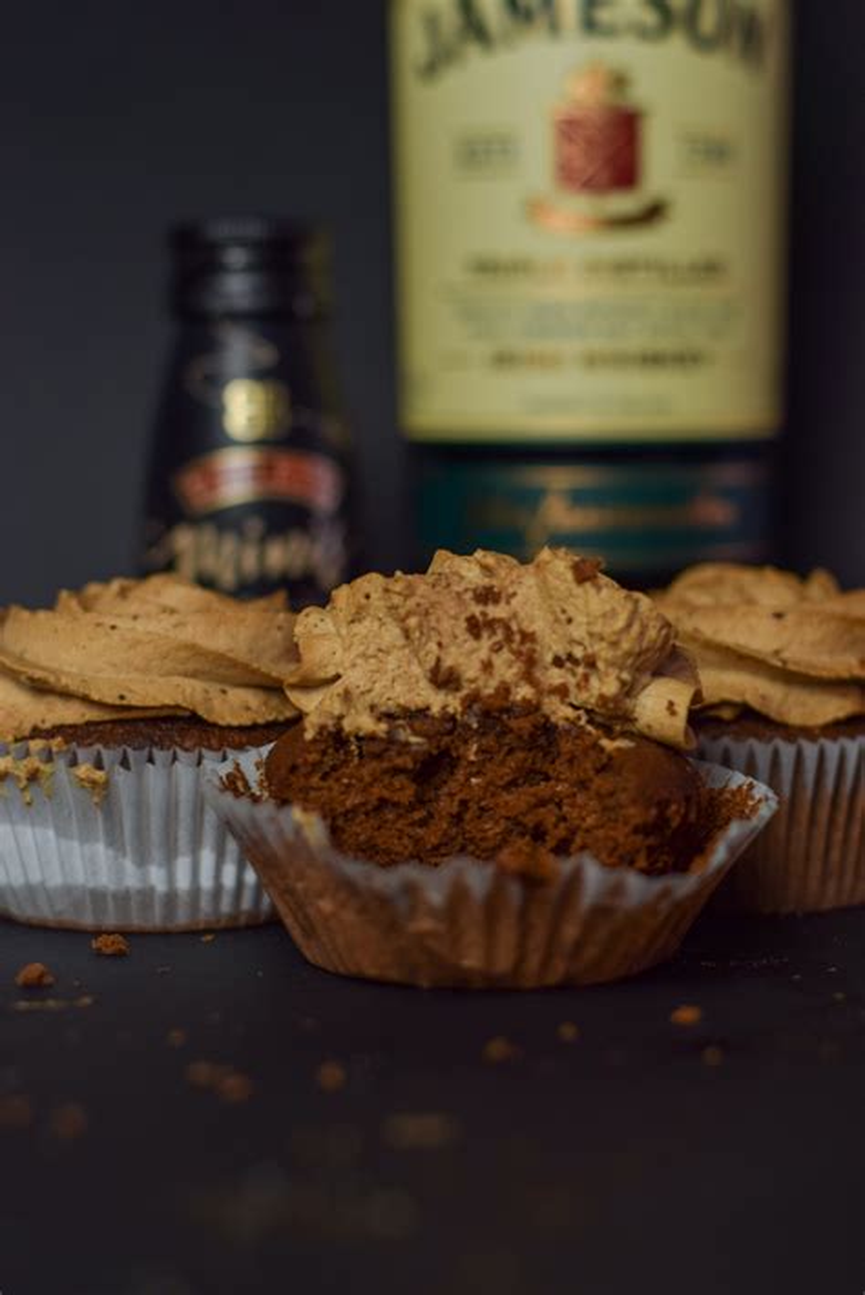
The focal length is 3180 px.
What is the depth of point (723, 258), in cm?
60.5
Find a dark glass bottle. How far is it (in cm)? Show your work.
Location: (252, 414)
Edge pixels: (249, 217), (252, 593)
Span in pixels = sqrt((252 - 249)^2 + (593 - 217)^2) = 376 px
Actual span: about 7.0 cm
Distance from the camera = focal length * actual span / span in pixels = 3180 * 7.0 / 376 = 59.2 cm
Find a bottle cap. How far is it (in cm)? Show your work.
Location: (250, 269)
Edge pixels: (172, 263), (329, 270)
Span in pixels = sqrt((329 - 172)^2 + (270 - 263)^2) = 157 px
Actual span: about 2.9 cm
Distance from the camera = focal length * actual span / span in pixels = 3180 * 2.9 / 157 = 58.7 cm
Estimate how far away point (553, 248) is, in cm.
59.8
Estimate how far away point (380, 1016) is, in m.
0.41
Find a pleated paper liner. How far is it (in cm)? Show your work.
Location: (475, 903)
Edge pixels: (267, 887), (694, 914)
Span in pixels = sqrt((694 - 267)^2 + (914 - 887)^2) = 428 px
Actual span: about 5.6 cm
Distance from the camera = focal length * actual span / span in pixels = 3180 * 5.6 / 428 = 41.6 cm
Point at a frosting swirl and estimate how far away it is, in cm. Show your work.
Location: (491, 648)
Edge pixels: (298, 644), (688, 663)
Span in pixels = sqrt((688 - 298)^2 + (663 - 644)^2) = 390 px
Actual span: about 5.2 cm
Distance from the camera = focal length * actual span / span in pixels = 3180 * 5.2 / 390 = 42.4 cm
